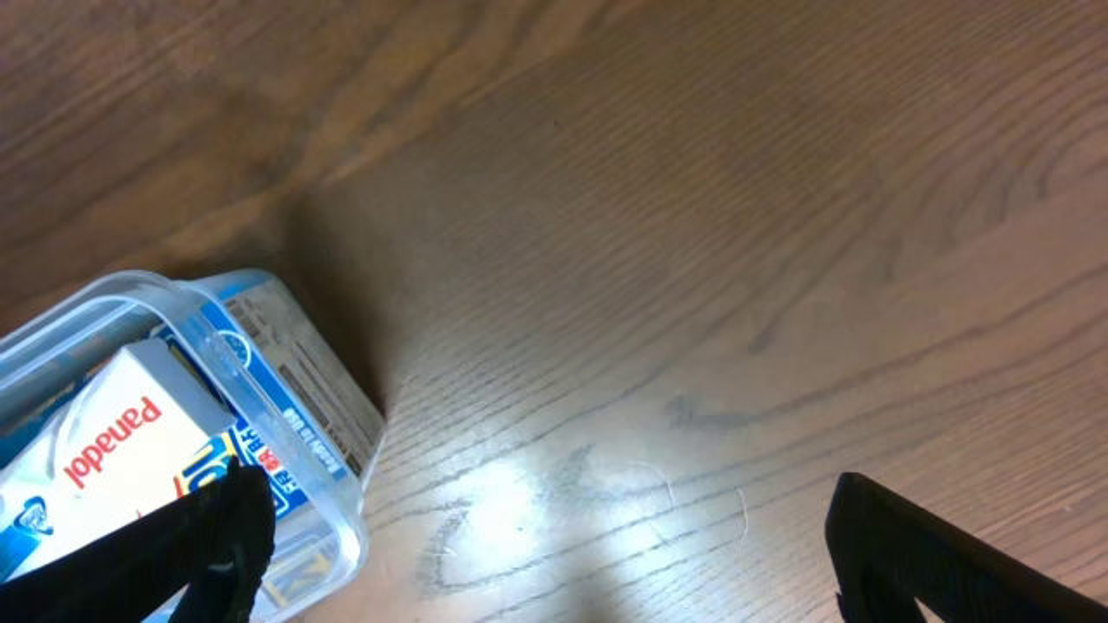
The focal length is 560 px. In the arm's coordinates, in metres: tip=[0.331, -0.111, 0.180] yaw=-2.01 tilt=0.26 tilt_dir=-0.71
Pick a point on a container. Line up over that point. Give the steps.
Container: at (229, 317)
Going straight down, the gripper lands at: (524, 309)
Error right in the image ~ -0.108 m
Error up in the image ~ 0.011 m
Image right, in the arm's axes = (cos(yaw), sin(yaw)) = (cos(-2.01), sin(-2.01)) = (-0.425, -0.905)
Image up, in the arm's axes = (-sin(yaw), cos(yaw)) = (0.905, -0.425)
Move = error right * image right + error up * image up = -0.108 * (-0.425, -0.905) + 0.011 * (0.905, -0.425) = (0.056, 0.093) m
New position = tip + move = (0.331, -0.111) + (0.056, 0.093) = (0.387, -0.018) m
Length of the move = sqrt(0.056**2 + 0.093**2) = 0.109 m
Already lined up (within 0.02 m)? 0.109 >= 0.02, so no
